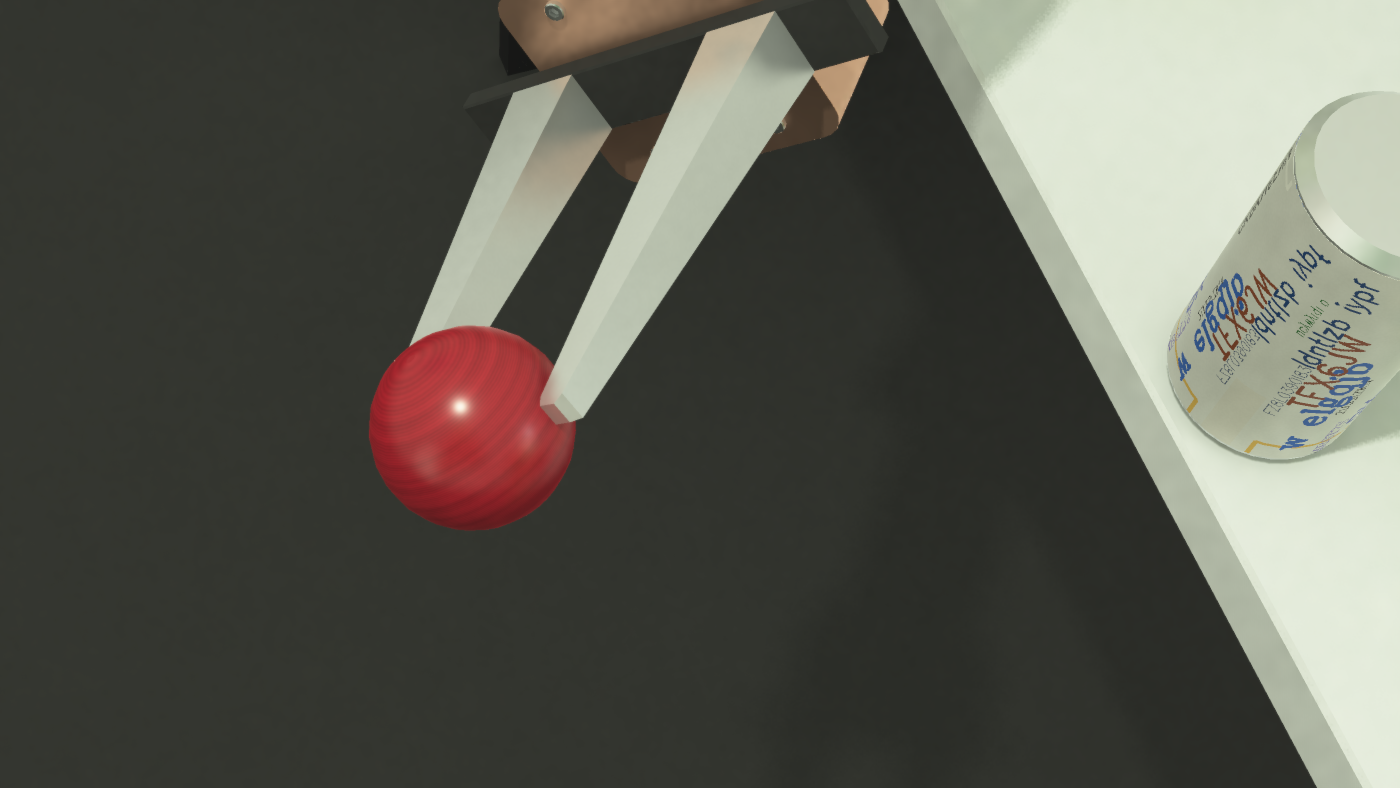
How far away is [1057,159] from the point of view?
682 millimetres

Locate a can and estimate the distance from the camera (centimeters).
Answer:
(1302,293), 55.4 centimeters

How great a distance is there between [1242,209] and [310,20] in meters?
0.91

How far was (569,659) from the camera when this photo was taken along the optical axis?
1208 mm

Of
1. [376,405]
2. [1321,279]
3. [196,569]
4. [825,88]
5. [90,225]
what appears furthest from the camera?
[90,225]

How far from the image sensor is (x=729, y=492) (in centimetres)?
127.5

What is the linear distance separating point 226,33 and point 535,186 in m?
1.06

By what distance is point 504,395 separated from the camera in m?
0.35

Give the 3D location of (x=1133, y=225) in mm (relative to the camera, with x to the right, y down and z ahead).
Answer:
(154, -60, 672)

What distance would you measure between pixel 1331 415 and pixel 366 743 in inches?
28.68

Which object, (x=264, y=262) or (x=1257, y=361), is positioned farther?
(x=264, y=262)

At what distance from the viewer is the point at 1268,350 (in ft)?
1.91

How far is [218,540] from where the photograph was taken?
4.004 ft

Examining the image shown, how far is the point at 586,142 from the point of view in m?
0.44

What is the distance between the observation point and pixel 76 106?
136.2 centimetres

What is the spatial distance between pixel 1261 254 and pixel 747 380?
2.505 feet

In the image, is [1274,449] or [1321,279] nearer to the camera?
[1321,279]

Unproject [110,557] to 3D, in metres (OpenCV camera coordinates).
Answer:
(-0.376, 0.104, 1.207)
